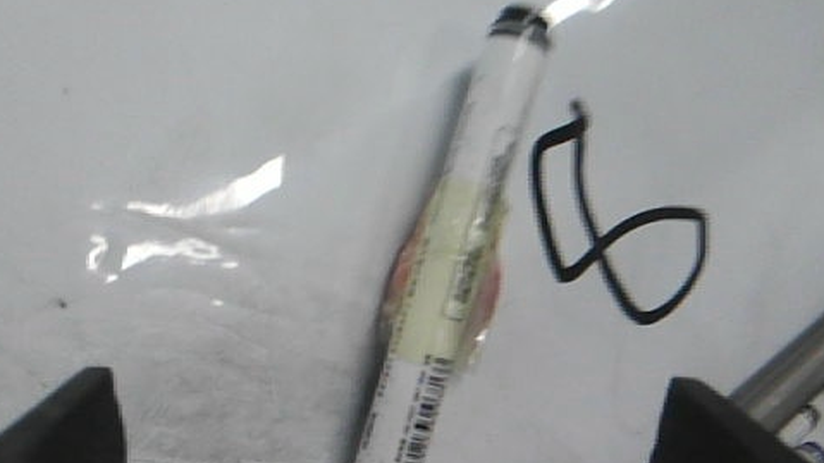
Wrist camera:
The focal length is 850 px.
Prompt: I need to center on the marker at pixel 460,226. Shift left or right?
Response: right

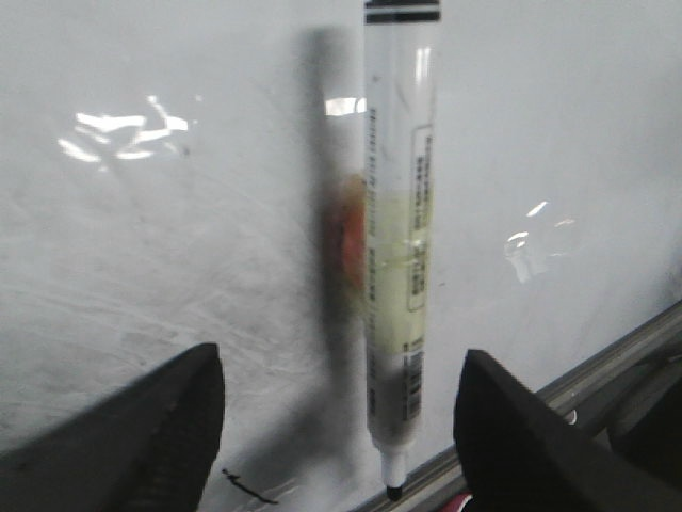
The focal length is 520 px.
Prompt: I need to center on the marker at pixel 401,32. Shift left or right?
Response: right

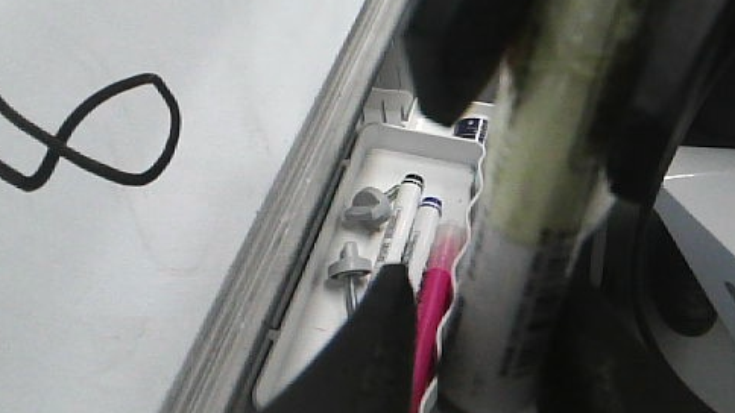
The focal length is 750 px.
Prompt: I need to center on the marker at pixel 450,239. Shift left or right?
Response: left

